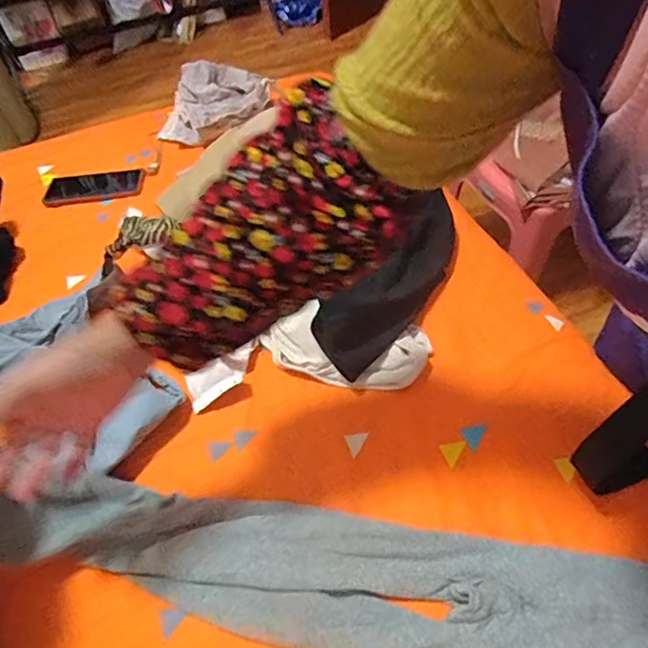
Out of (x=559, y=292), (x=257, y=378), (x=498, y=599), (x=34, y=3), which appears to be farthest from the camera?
(x=34, y=3)

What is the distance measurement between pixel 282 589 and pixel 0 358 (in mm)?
418

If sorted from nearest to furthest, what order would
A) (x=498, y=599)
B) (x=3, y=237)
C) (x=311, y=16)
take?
(x=498, y=599)
(x=3, y=237)
(x=311, y=16)

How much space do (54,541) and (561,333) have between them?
60.1cm

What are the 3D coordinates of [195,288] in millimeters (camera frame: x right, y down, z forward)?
(-86, -24, 334)

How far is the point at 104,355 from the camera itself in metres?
0.35

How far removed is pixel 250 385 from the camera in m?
0.60

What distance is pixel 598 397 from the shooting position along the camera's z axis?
57.9cm

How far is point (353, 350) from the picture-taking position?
0.58m

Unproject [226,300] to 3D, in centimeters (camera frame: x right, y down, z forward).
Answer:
(-6.6, -1.6, 33.5)

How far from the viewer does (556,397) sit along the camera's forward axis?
57.4 cm

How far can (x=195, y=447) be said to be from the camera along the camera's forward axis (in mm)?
555

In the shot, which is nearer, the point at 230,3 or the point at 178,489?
the point at 178,489

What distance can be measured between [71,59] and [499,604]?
91.45 inches

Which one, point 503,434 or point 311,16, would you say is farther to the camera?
point 311,16

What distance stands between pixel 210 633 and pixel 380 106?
0.46m

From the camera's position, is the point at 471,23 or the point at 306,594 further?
the point at 306,594

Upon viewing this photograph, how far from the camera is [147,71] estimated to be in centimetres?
205.1

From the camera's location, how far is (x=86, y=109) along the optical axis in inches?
72.53

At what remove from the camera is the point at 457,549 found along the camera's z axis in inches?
18.62

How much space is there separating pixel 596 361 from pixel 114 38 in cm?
210.4

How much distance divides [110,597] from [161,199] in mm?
572

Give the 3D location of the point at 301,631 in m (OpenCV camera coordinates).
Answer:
(-0.020, 0.267, 0.446)
